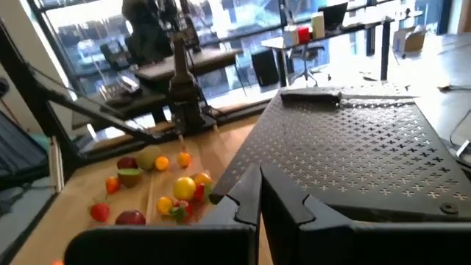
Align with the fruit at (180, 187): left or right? Pretty sure it's left.
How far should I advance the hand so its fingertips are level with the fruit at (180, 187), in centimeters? 27.7 centimeters along the approach axis.
